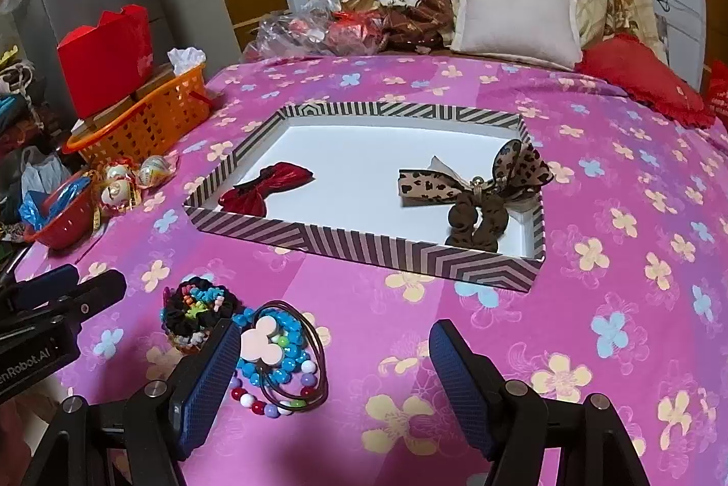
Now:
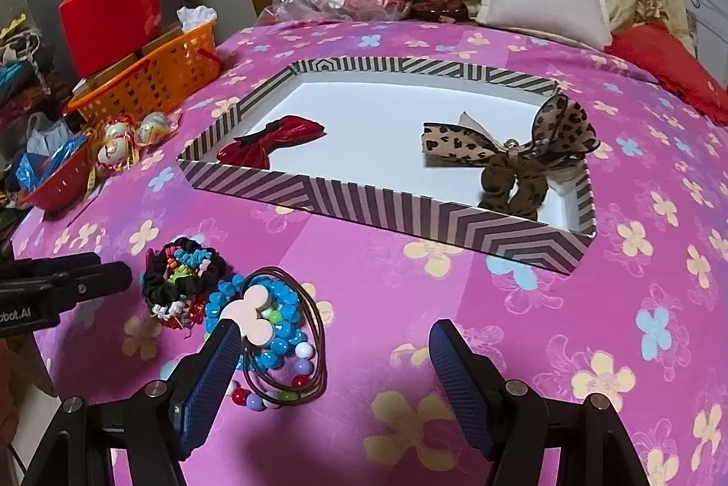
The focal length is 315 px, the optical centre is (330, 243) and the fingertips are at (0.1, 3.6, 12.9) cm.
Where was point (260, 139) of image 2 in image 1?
[256, 186]
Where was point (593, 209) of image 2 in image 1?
[543, 236]
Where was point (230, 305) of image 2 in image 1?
[244, 333]
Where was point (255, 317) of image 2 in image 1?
[266, 342]
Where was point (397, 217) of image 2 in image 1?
[379, 255]
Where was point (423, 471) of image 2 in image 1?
[412, 456]
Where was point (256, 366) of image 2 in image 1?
[270, 382]
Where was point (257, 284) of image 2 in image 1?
[265, 315]
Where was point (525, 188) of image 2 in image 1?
[487, 221]
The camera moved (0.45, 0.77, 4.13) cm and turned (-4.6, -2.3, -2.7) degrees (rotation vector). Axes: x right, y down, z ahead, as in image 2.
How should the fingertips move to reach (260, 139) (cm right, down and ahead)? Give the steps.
Same point in image 1: (256, 186)
Lens distortion: too large to triangulate
Depth ≈ 27.9 cm
Right of the camera ≈ -6.5 cm
Down from the camera ≈ -9.8 cm
Offset = (right, down, depth) − fingertips = (-6.5, -9.8, 27.9) − (0.1, 3.6, 12.9) = (-6.6, -13.4, 15.0) cm
Would the fingertips close on that exact spot? no
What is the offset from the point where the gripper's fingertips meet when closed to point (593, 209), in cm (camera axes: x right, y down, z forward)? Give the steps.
Same point in image 1: (543, 236)
Lens distortion: too large to triangulate
Depth ≈ 13.1 cm
Right of the camera ≈ 14.9 cm
Down from the camera ≈ -1.9 cm
Offset = (right, down, depth) − fingertips = (14.9, -1.9, 13.1) − (0.1, 3.6, 12.9) = (14.8, -5.5, 0.2) cm
Would the fingertips close on that exact spot? no
